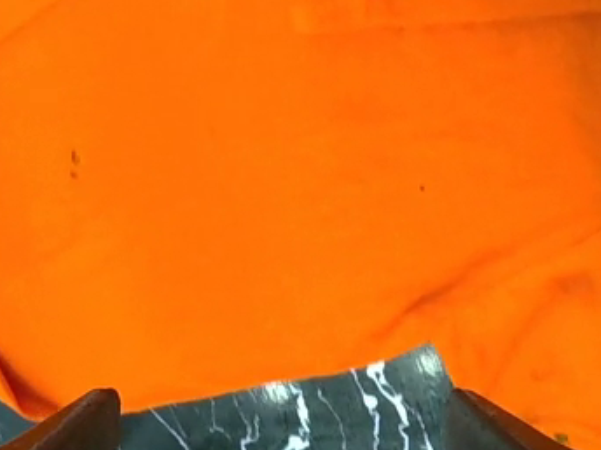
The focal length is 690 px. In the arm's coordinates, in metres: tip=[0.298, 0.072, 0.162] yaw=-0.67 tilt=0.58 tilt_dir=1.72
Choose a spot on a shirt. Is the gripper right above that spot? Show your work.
Shirt: pixel (334, 149)
Where the gripper would land: (449, 198)
Error right in the image ≈ -0.049 m
Error up in the image ≈ 0.015 m
Image right, in the arm's axes = (cos(yaw), sin(yaw)) = (cos(-0.67), sin(-0.67)) = (0.784, -0.621)
Image up, in the arm's axes = (-sin(yaw), cos(yaw)) = (0.621, 0.784)
Move = error right * image right + error up * image up = -0.049 * (0.784, -0.621) + 0.015 * (0.621, 0.784) = (-0.029, 0.042) m
Target = tip + move = (0.298, 0.072) + (-0.029, 0.042) = (0.269, 0.114) m
Length of the move = sqrt((-0.029)^2 + 0.042^2) = 0.051 m
Lined up (within 0.02 m)? 0.051 >= 0.02, so no
